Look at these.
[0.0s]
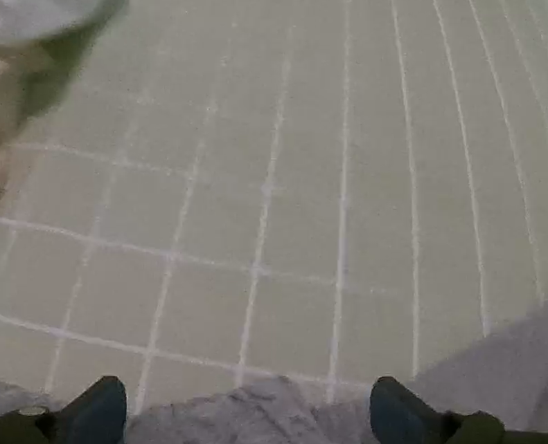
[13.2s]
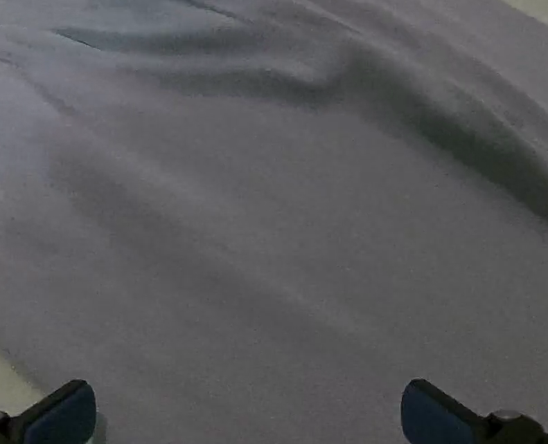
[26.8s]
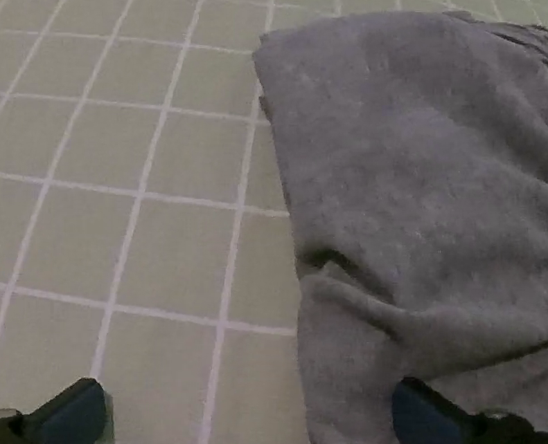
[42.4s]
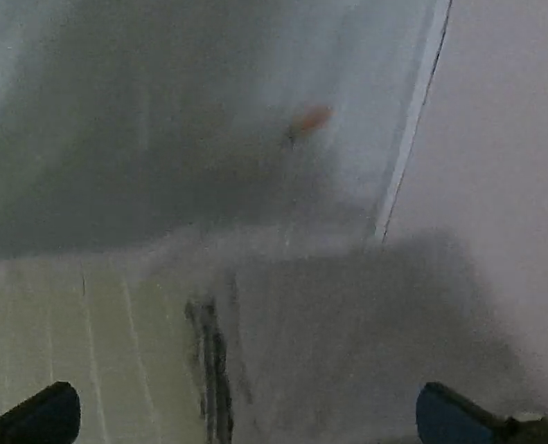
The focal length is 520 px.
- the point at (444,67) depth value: 46 centimeters
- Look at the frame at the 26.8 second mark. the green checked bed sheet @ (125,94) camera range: 21 centimeters
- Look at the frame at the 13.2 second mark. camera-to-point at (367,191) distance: 23 centimeters
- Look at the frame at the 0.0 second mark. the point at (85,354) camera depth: 19 centimeters
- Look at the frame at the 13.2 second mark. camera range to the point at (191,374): 17 centimeters
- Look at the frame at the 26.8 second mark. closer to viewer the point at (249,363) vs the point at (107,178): The point at (249,363)
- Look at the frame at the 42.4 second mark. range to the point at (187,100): 50 centimeters
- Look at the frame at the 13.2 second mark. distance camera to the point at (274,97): 26 centimeters
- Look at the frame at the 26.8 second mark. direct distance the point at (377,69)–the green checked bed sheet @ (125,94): 11 centimeters
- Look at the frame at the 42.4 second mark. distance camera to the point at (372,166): 56 centimeters
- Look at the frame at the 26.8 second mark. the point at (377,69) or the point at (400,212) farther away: The point at (377,69)
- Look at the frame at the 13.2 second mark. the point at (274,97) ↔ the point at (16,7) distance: 17 centimeters
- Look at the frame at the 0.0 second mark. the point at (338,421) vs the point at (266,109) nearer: The point at (338,421)
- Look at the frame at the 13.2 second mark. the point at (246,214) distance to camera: 21 centimeters
